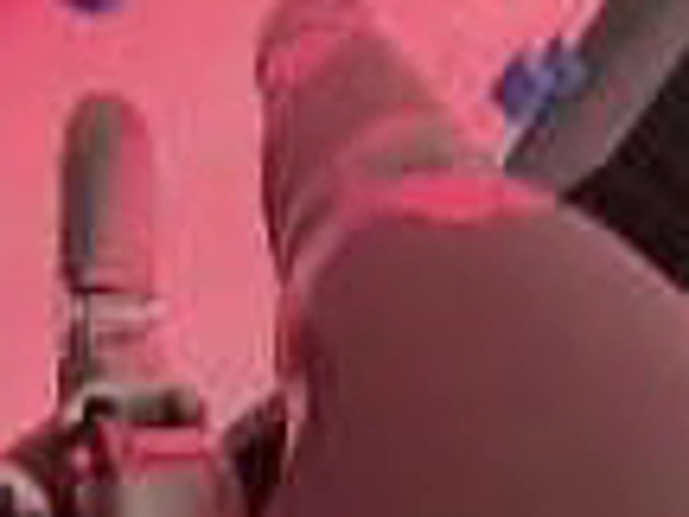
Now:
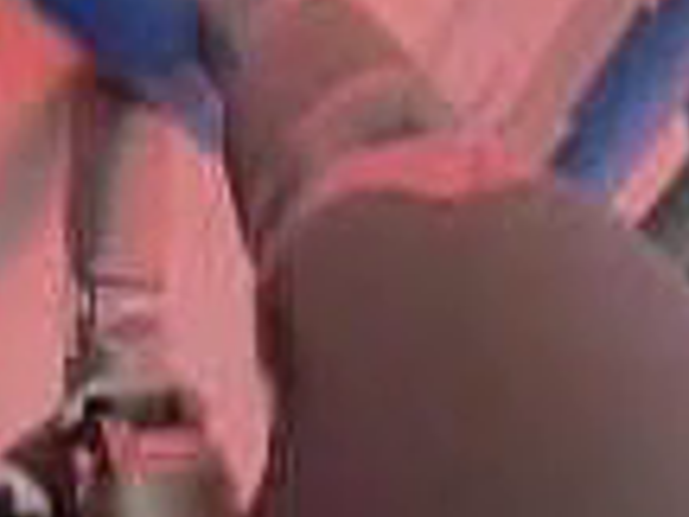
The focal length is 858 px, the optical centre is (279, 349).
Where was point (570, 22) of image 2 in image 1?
out of view
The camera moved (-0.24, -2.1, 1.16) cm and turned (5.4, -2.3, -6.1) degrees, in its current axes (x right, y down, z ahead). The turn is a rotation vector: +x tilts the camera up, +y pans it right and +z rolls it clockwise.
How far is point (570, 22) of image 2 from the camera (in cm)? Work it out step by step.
Match in image 1: out of view, so can't triangulate
Depth by eye ~ 17.7 cm
